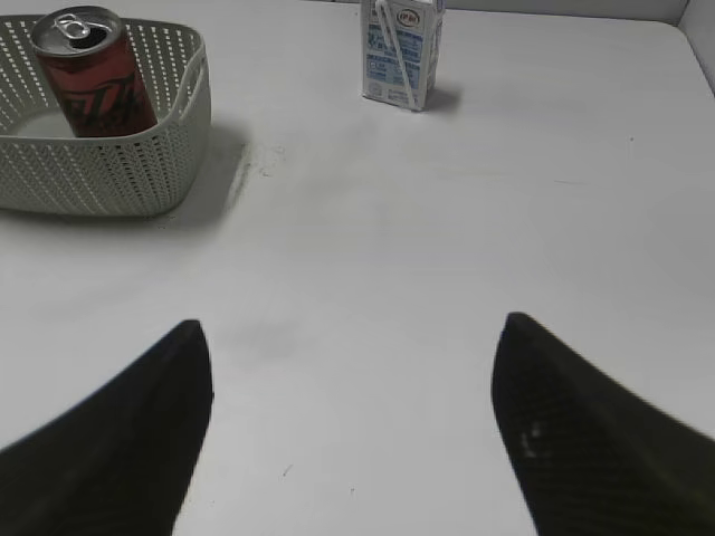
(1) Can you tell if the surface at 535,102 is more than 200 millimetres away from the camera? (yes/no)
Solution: yes
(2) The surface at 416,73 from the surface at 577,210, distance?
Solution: approx. 182 millimetres
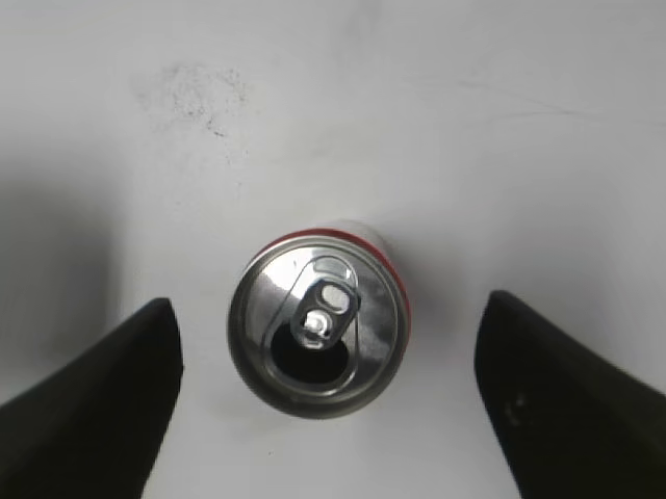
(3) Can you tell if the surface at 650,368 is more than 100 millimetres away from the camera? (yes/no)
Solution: yes
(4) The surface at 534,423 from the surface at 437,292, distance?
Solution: approx. 196 millimetres
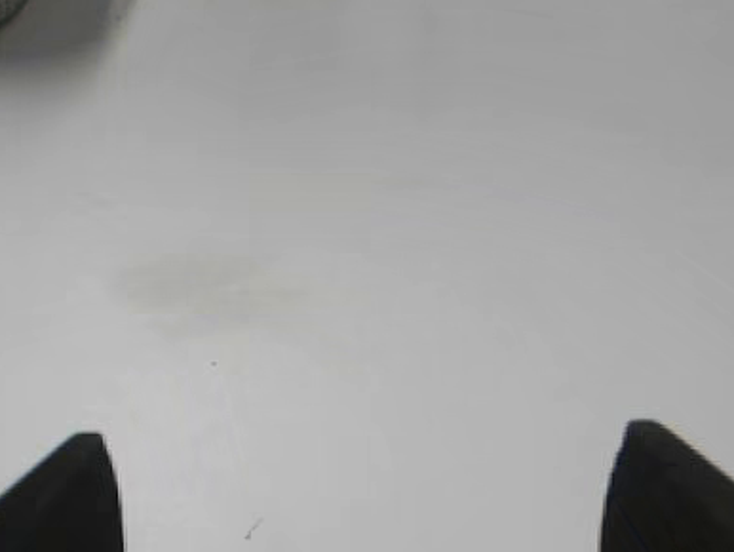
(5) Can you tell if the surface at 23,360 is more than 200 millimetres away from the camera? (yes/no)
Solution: yes
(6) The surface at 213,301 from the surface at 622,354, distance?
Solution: approx. 142 millimetres
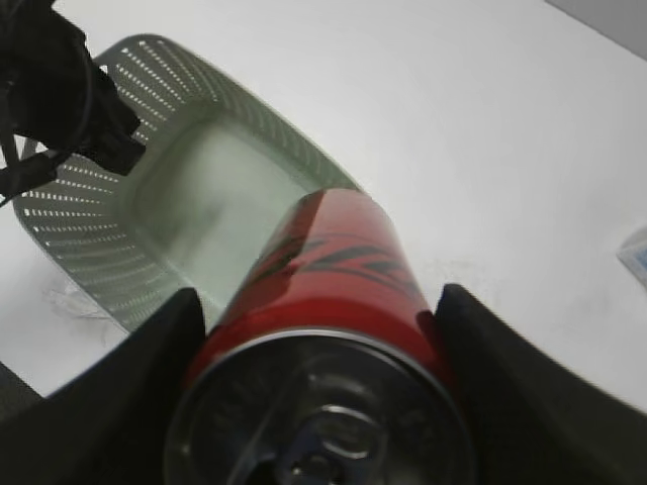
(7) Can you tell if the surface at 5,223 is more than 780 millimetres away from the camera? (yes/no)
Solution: no
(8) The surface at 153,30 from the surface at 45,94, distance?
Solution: approx. 268 millimetres
